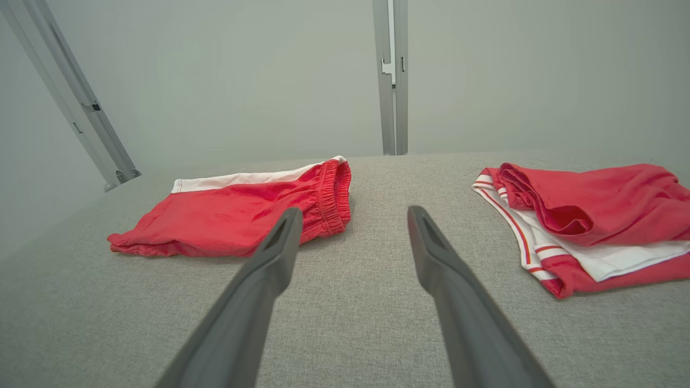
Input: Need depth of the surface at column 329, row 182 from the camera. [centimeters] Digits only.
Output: 29.8
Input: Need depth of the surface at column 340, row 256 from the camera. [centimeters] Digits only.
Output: 27.9
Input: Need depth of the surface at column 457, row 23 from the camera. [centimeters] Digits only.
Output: 60.7
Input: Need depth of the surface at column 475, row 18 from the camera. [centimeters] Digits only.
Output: 59.4
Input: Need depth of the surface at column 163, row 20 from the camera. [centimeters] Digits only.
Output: 72.1
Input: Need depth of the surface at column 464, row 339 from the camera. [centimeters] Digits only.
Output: 6.1
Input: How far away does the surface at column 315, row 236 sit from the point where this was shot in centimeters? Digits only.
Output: 28.3
